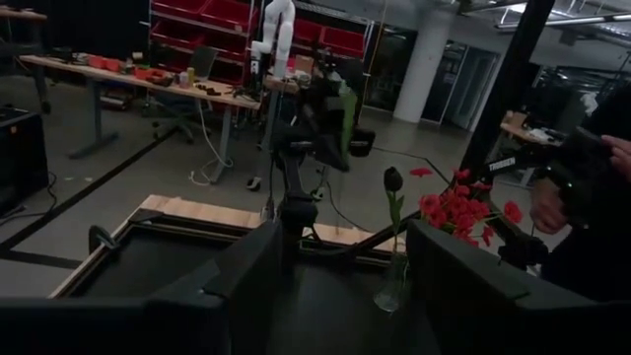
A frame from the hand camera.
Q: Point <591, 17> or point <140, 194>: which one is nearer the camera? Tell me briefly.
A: Point <140, 194>, I think.
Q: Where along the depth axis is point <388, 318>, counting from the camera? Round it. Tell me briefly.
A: About 0.7 m from the camera.
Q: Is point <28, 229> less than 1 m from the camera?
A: No.
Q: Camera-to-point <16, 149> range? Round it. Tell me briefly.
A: The depth is 2.0 m.
